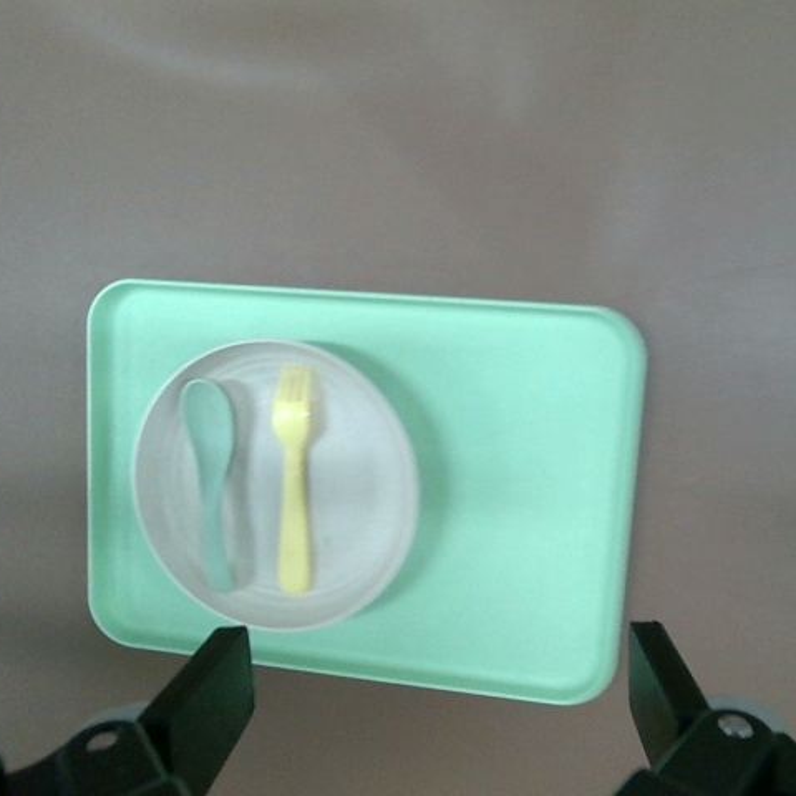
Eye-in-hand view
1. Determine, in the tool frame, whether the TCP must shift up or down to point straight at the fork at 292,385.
Shift up.
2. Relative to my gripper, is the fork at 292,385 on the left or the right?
Confirmed: left.
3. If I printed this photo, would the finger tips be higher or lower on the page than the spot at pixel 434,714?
The finger tips are higher in the photo.
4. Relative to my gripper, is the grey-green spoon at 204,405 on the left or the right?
Confirmed: left.
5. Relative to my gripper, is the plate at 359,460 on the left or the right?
Confirmed: left.
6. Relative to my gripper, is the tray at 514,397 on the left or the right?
Confirmed: right.
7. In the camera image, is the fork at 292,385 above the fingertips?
Yes.
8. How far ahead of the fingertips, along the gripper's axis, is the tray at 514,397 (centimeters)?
26.1 centimeters from the fingertips.
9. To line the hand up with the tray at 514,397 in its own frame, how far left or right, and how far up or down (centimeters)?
Move the gripper 3.4 centimeters right and 3.2 centimeters up.
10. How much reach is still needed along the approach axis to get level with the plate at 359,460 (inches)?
10.8 inches or so.
